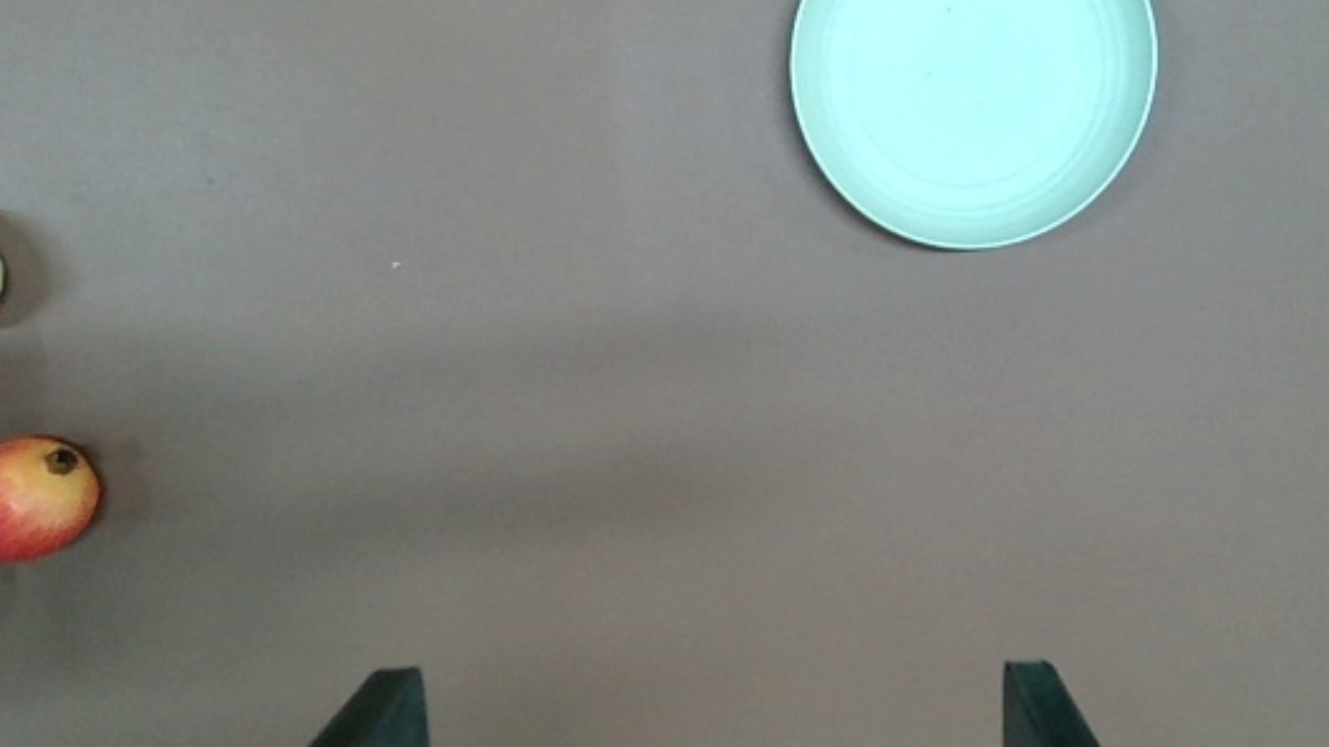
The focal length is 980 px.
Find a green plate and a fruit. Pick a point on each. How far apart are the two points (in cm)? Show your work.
Green plate: at (972, 39), depth ≈ 61.1 cm
Fruit: at (31, 485), depth ≈ 59.7 cm
Difference in the image plane ≈ 64.6 cm
Depth difference = 61.1 - 59.7 = 1.4 cm
Straight-line distance = √(difference in the image plane² + depth difference²) = √(64.6² + 1.4²) = 64.6 cm
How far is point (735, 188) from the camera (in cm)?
62.7
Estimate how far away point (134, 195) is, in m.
0.63
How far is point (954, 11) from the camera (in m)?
0.61
